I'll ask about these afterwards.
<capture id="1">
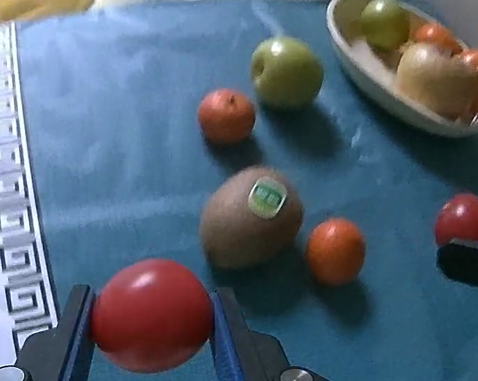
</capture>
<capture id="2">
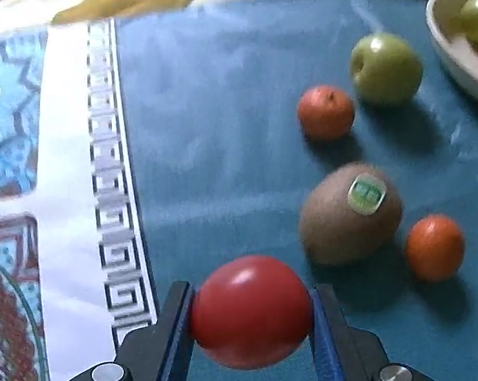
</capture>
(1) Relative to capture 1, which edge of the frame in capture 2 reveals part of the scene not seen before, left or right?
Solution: left
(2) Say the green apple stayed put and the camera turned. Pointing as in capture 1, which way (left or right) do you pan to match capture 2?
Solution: left
